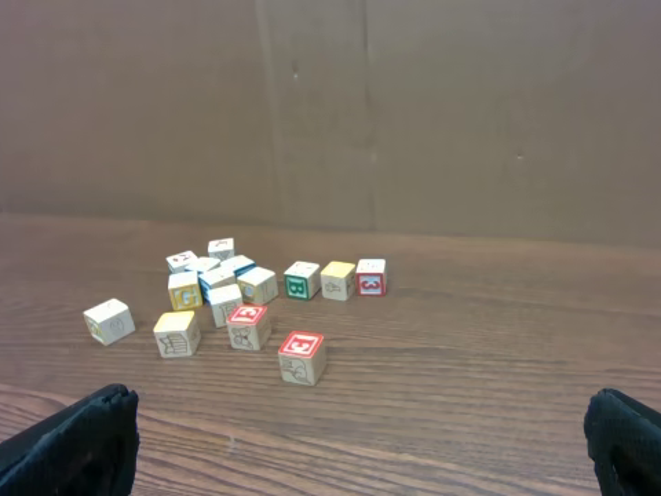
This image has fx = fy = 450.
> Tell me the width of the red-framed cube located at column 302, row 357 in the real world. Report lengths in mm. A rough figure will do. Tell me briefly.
About 38mm, judging by the image.
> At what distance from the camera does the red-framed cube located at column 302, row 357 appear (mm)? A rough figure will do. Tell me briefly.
Looks like 361mm.
